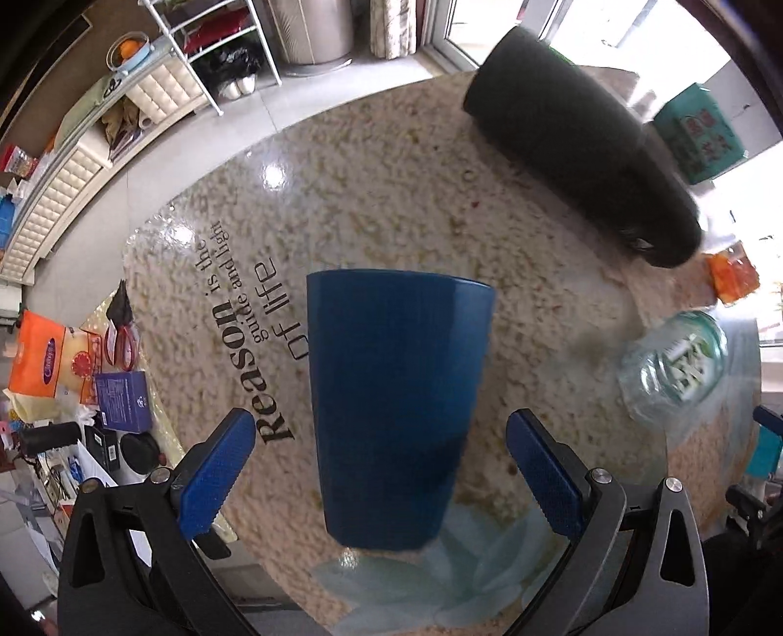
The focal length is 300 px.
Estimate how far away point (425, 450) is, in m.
0.098
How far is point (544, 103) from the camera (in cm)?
10.6
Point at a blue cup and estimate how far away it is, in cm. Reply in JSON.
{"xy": [398, 343], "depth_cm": 9.1}
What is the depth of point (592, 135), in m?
0.105
